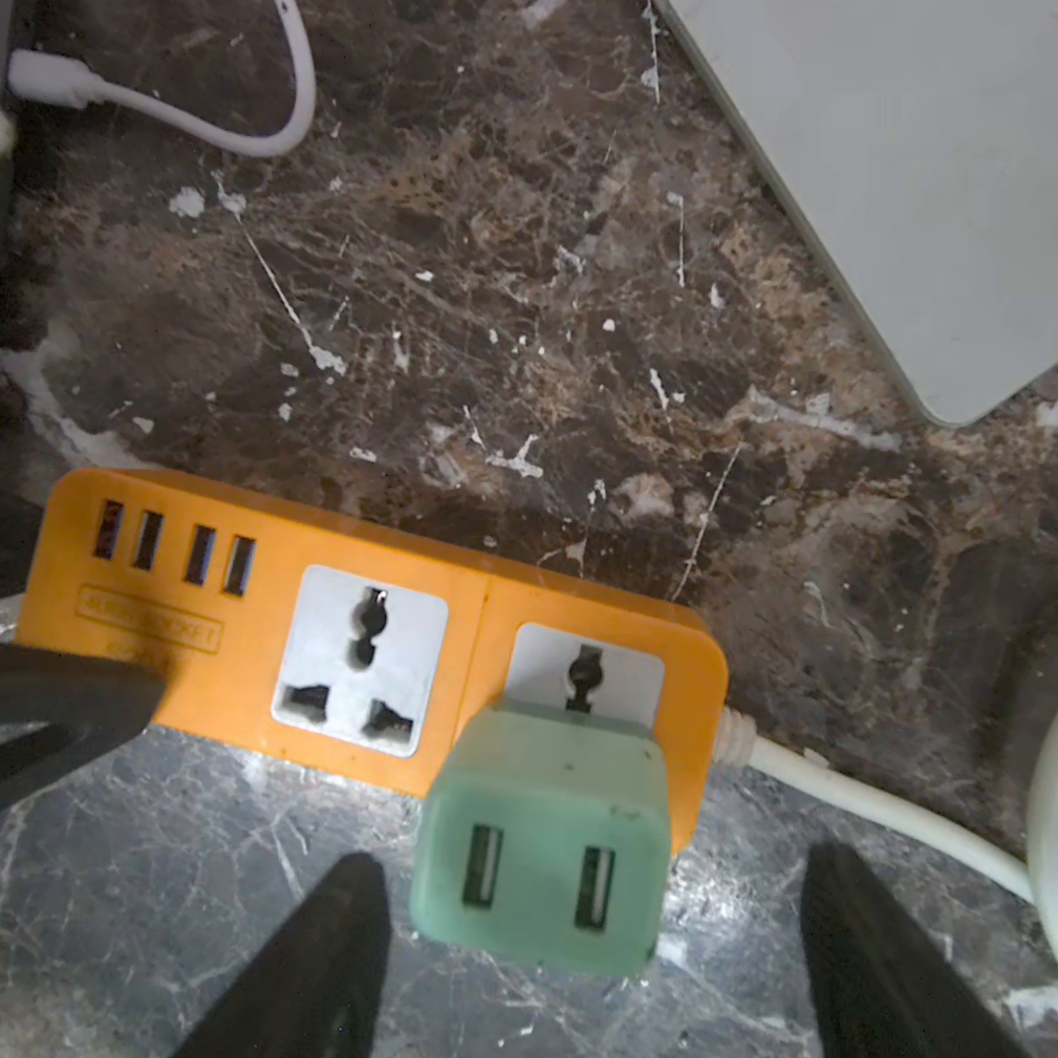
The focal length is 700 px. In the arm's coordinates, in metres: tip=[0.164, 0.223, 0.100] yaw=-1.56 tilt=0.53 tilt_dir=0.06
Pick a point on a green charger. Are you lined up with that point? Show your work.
Green charger: at (547, 850)
Spot straight below the gripper: (603, 830)
Gap right in the picture: about -0.008 m
Gap up in the picture: about -0.003 m
Picture right, in the arm's axes = (cos(yaw), sin(yaw)) = (cos(-1.56), sin(-1.56)) = (0.011, -1.000)
Picture up, in the arm's axes = (-sin(yaw), cos(yaw)) = (1.000, 0.011)
Move = gap right * picture right + gap up * picture up = -0.008 * (0.011, -1.000) + (-0.003) * (1.000, 0.011) = (-0.003, 0.008) m
New position = tip + move = (0.164, 0.223) + (-0.003, 0.008) = (0.161, 0.231) m
Distance to move = sqrt((-0.003)^2 + 0.008^2) = 0.009 m
Lined up (within 0.02 m)? 0.009 < 0.02, so yes
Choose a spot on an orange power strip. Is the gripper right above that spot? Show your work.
Orange power strip: at (474, 646)
Spot straight below the gripper: (603, 830)
Gap right in the picture: about -0.030 m
Gap up in the picture: about 0.020 m
Picture right, in the arm's axes = (cos(yaw), sin(yaw)) = (cos(-1.56), sin(-1.56)) = (0.011, -1.000)
Picture up, in the arm's axes = (-sin(yaw), cos(yaw)) = (1.000, 0.011)
Move = gap right * picture right + gap up * picture up = -0.030 * (0.011, -1.000) + 0.020 * (1.000, 0.011) = (0.020, 0.030) m
New position = tip + move = (0.164, 0.223) + (0.020, 0.030) = (0.184, 0.253) m
Distance to move = sqrt(0.020^2 + 0.030^2) = 0.036 m
Lined up (within 0.02 m)? 0.036 >= 0.02, so no
